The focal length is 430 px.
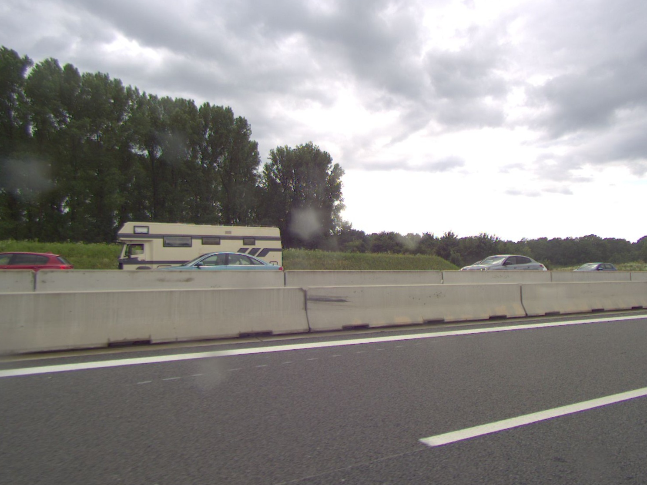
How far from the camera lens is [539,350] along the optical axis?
657cm

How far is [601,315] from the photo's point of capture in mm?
10386

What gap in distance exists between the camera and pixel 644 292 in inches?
525

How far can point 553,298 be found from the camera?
11.4 m

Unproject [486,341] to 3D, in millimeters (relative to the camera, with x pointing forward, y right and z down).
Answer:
(7235, 2825, 1642)

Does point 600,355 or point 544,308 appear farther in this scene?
point 544,308

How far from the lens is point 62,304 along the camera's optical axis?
6528 millimetres

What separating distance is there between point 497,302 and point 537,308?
4.44 ft

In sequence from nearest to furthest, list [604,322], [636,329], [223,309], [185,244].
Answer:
1. [223,309]
2. [636,329]
3. [604,322]
4. [185,244]

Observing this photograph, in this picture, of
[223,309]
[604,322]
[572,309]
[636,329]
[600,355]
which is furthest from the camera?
[572,309]

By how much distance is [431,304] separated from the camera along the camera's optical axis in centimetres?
953

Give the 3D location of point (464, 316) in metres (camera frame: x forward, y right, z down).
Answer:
(9.71, 3.26, 1.63)

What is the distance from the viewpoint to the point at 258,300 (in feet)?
25.6

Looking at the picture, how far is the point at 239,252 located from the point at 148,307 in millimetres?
18808

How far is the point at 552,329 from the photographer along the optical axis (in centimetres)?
853

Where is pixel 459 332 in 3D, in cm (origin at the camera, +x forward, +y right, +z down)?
(793, 256, 163)

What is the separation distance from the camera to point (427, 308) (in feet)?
30.9

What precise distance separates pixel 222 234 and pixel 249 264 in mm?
11169

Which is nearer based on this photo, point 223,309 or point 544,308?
point 223,309

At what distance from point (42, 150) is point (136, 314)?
92.1 metres

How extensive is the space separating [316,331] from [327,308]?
509 millimetres

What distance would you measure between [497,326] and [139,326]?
6.74 metres

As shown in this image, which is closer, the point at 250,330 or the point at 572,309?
the point at 250,330
